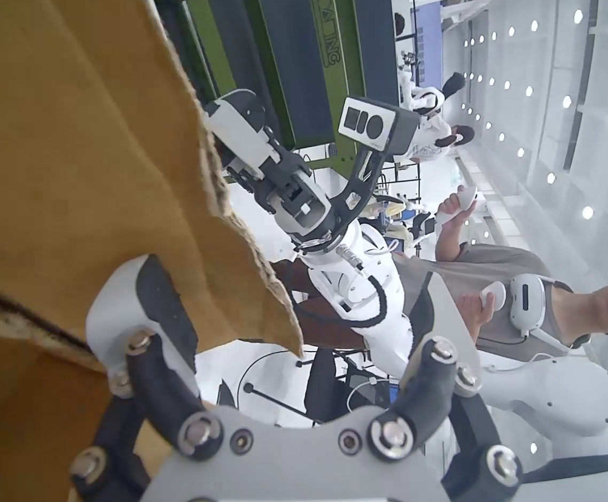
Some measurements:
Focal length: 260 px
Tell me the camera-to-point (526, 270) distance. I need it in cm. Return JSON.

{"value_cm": 74.0}

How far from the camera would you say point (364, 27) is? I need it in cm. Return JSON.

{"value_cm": 94.9}

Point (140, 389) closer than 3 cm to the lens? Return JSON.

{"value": false}

